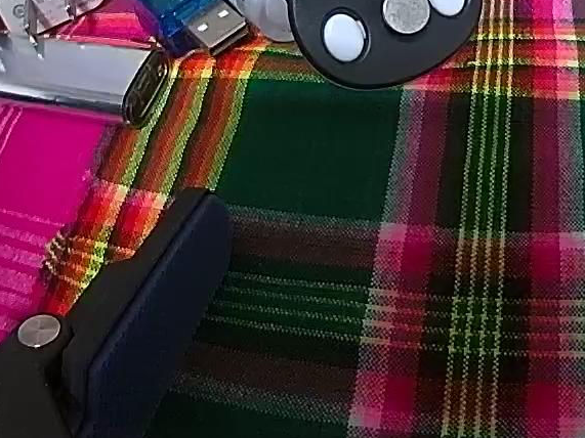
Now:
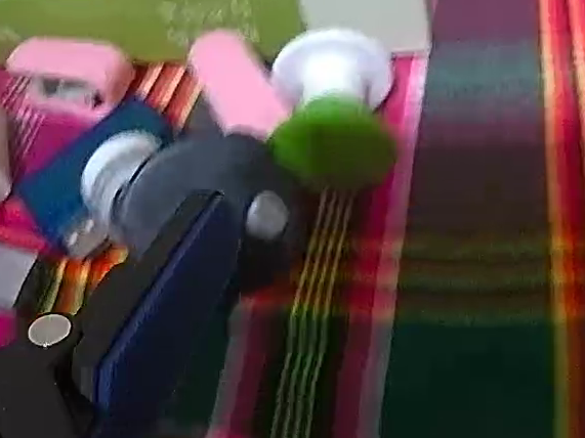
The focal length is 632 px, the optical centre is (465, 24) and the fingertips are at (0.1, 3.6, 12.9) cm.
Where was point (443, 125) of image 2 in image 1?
out of view
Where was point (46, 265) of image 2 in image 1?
[160, 63]
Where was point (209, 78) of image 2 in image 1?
out of view
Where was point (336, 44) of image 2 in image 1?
out of view
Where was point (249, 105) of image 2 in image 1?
out of view
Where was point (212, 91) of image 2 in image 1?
out of view
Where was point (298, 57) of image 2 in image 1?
out of view
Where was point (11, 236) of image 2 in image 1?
[109, 40]
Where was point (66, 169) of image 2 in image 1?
out of view
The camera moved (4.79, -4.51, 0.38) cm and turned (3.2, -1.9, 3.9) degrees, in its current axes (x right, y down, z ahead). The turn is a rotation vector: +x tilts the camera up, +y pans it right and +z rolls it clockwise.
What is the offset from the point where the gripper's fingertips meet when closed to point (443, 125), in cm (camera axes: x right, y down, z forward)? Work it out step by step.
In image 1: out of view, so can't triangulate
Depth: about 17.8 cm
Right of the camera = (x - centre x) * depth / focal length = (443 - 465) * 17.8 / 632 = -0.6 cm
Down from the camera = (y - centre y) * depth / focal length = (125 - 24) * 17.8 / 632 = 2.8 cm
From the fingertips = (right, down, depth) - fingertips = (-0.6, 2.8, 17.8) - (0.1, 3.6, 12.9) = (-0.7, -0.8, 4.9) cm
Would closing now pinch that exact spot? no
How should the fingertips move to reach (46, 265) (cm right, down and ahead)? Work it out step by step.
In image 1: (160, 63)
Lens distortion: too large to triangulate
Depth: about 13.9 cm
Right of the camera: about -11.8 cm
Down from the camera: about 6.8 cm
From the fingertips = (right, down, depth) - fingertips = (-11.8, 6.8, 13.9) - (0.1, 3.6, 12.9) = (-11.9, 3.2, 1.0) cm
Would closing now pinch that exact spot? no
